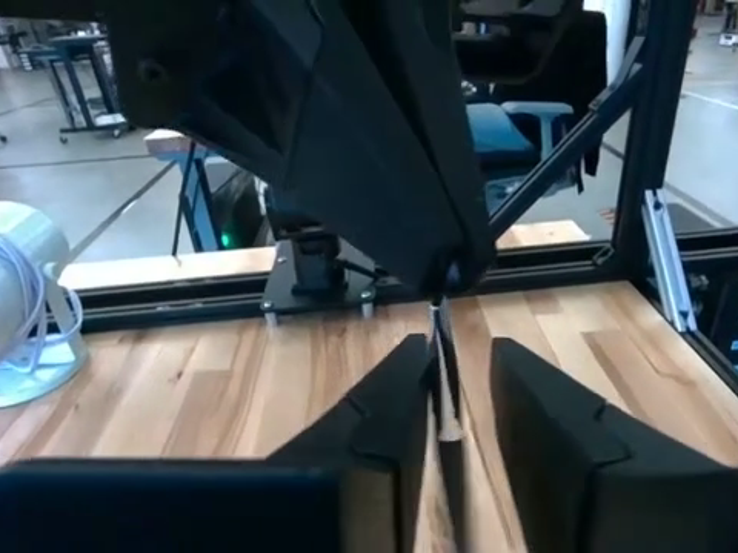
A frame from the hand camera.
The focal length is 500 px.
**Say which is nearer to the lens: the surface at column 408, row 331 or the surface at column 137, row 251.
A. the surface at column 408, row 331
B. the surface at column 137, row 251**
A

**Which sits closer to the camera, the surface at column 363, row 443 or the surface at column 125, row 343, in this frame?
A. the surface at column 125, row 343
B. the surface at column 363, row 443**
B

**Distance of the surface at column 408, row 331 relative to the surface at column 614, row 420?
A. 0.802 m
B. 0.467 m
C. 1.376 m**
B

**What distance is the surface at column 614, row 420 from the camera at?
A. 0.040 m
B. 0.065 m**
B

